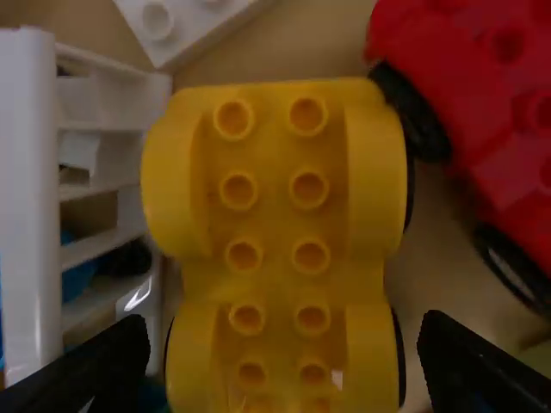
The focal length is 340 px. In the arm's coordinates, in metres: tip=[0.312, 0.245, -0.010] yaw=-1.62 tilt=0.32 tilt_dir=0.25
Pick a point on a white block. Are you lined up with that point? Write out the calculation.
White block: pixel (190, 21)
Going straight down, the gripper lands at: (284, 331)
Error right in the image: about -0.026 m
Error up in the image: about 0.086 m
Image right, in the arm's axes = (cos(yaw), sin(yaw)) = (cos(-1.62), sin(-1.62)) = (-0.049, -0.999)
Image up, in the arm's axes = (-sin(yaw), cos(yaw)) = (0.999, -0.049)
Move = error right * image right + error up * image up = -0.026 * (-0.049, -0.999) + 0.086 * (0.999, -0.049) = (0.087, 0.022) m
Goal = tip + move = (0.312, 0.245) + (0.087, 0.022) = (0.399, 0.267) m
Length of the move = sqrt(0.087^2 + 0.022^2) = 0.090 m
Lined up (within 0.02 m)? 0.090 >= 0.02, so no
